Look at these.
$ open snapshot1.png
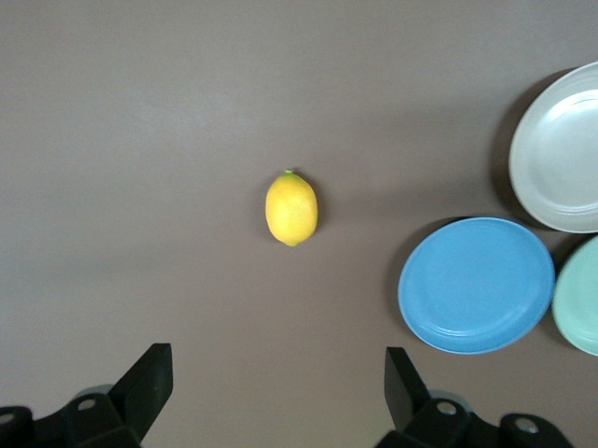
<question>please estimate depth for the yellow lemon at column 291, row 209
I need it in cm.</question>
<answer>41.7</answer>
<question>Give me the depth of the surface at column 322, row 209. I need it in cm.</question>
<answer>47.5</answer>
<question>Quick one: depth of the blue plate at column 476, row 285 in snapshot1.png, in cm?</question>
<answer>48.8</answer>
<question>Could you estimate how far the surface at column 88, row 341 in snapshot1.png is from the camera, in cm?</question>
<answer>55.5</answer>
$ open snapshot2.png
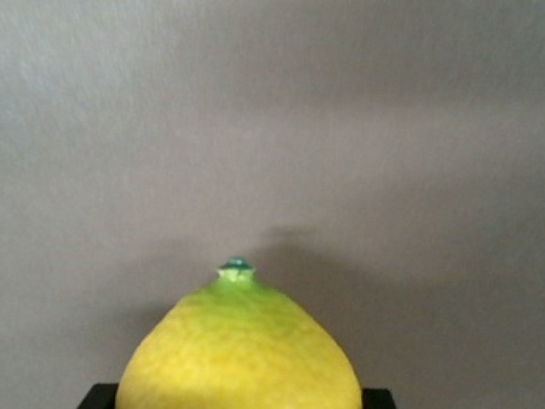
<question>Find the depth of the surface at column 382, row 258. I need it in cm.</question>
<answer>17.2</answer>
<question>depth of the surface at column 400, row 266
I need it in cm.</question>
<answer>17.2</answer>
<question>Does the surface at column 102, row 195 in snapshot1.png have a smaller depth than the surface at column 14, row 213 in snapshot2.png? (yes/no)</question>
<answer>No</answer>
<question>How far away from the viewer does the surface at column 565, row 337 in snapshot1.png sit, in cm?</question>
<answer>48.0</answer>
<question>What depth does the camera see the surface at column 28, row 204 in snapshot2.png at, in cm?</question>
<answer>17.3</answer>
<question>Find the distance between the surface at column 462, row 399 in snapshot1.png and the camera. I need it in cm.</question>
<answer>54.9</answer>
